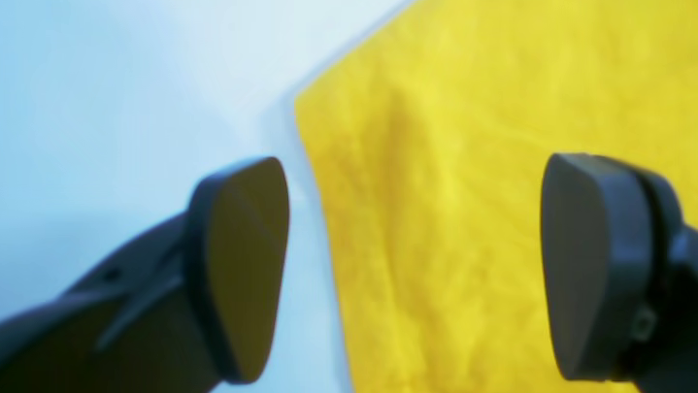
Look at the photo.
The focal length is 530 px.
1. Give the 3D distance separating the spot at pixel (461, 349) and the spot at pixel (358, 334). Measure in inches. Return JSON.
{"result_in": 1.7}
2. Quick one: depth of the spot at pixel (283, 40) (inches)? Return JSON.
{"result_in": 9.5}
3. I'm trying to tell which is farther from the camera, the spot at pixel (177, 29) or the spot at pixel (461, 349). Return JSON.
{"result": "spot at pixel (177, 29)"}
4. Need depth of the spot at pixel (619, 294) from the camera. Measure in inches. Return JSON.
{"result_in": 2.8}
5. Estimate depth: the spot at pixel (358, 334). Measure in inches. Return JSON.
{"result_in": 8.5}
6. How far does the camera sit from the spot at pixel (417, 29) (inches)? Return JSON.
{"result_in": 8.4}
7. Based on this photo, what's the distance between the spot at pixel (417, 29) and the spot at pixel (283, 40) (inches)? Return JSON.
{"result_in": 2.4}
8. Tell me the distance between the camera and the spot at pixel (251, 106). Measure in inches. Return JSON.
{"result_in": 9.7}
